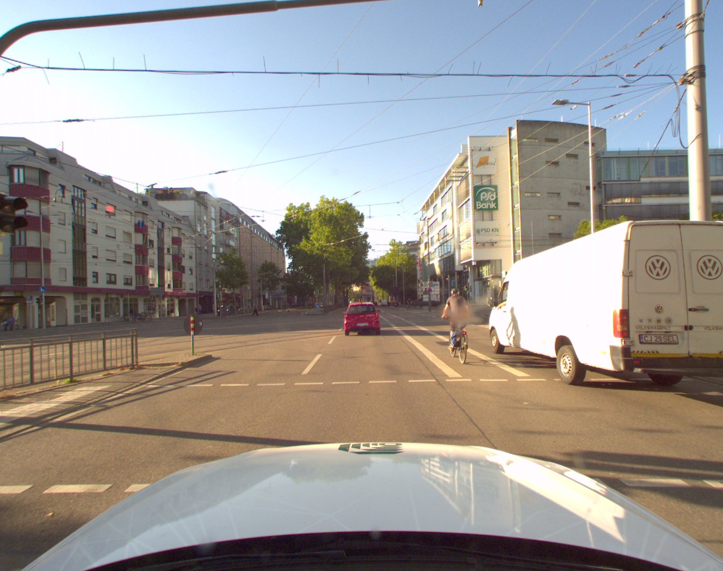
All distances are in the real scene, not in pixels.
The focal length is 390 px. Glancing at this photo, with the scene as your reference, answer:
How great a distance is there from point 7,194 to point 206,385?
404 centimetres

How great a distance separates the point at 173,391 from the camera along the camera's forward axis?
6.67 metres

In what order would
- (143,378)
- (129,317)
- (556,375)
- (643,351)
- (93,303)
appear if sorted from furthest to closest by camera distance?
(93,303)
(129,317)
(143,378)
(556,375)
(643,351)

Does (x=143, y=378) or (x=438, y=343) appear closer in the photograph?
(x=143, y=378)

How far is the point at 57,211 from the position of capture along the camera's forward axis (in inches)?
1526

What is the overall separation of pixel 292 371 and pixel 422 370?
2695 millimetres

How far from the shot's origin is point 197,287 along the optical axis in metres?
71.6

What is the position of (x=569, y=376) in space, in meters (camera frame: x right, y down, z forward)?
(3.61, 1.56, 6.67)

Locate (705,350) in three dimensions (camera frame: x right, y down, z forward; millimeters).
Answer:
(4616, 861, 5144)

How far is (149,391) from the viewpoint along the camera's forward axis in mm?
6611

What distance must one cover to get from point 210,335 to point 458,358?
14.5m

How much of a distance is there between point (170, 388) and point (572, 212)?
57979 millimetres

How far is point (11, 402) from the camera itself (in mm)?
6130

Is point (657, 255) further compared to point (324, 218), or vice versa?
point (324, 218)

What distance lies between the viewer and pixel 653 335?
5146 millimetres

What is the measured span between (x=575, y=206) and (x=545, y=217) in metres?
4.95

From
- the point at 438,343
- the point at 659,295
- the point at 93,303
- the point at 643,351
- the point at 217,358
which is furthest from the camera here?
the point at 93,303

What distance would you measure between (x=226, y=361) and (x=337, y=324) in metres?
15.4

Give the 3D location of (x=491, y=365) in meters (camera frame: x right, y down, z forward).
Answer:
(2.84, 1.74, 8.39)

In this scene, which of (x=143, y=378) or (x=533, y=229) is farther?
(x=533, y=229)

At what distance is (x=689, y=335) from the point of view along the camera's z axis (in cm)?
513

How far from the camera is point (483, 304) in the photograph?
174ft

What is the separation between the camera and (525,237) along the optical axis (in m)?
52.3
